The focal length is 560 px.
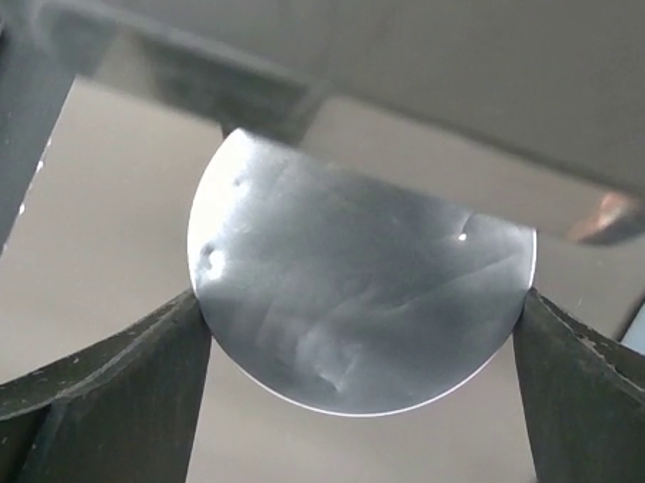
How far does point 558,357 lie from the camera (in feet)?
0.35

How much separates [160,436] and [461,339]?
2.80 inches

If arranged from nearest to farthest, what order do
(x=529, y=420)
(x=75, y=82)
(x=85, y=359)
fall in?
(x=85, y=359) → (x=529, y=420) → (x=75, y=82)

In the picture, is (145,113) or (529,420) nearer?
(529,420)

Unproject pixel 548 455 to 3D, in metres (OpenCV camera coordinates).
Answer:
(0.048, 0.045, 0.115)

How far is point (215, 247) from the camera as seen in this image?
136mm

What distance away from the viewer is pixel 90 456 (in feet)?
0.29

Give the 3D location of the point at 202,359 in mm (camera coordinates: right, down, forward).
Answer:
(-29, 29, 142)

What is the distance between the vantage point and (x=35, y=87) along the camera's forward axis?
0.24 metres

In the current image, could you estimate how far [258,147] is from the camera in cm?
13.0

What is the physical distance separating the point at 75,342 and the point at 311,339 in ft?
0.51

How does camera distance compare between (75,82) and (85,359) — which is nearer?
(85,359)

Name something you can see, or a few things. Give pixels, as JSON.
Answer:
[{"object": "blurry grey bulk", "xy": [418, 10]}]

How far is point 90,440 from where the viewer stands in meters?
0.09

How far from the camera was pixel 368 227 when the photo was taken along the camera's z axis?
132 millimetres

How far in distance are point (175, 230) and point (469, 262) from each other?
14.4 centimetres

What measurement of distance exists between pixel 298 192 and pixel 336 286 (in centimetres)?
2.4

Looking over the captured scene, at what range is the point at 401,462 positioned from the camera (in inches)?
10.32
